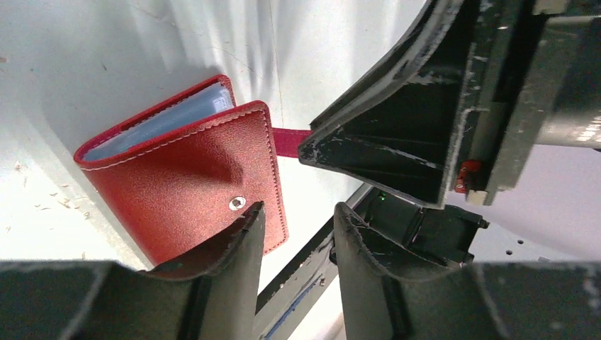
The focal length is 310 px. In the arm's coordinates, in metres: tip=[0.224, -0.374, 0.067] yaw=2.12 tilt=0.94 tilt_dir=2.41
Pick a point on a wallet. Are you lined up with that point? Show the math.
Wallet: pixel (178, 166)
Where the gripper would land if it went straight down: (261, 189)
Offset right in the picture ≈ -0.034 m
Offset up in the picture ≈ 0.029 m
Picture right, in the arm's axes = (cos(yaw), sin(yaw)) = (cos(2.12), sin(2.12)) = (-0.522, 0.853)
Picture up, in the arm's axes = (-sin(yaw), cos(yaw)) = (-0.853, -0.522)
Move = offset right × picture right + offset up × picture up = -0.034 × (-0.522, 0.853) + 0.029 × (-0.853, -0.522) = (-0.007, -0.044) m
Target = tip + move = (0.224, -0.374) + (-0.007, -0.044) = (0.217, -0.418) m
Distance to move = √((-0.007)² + (-0.044)²) = 0.045 m
Lined up (within 0.02 m)? 0.045 ≥ 0.02, so no
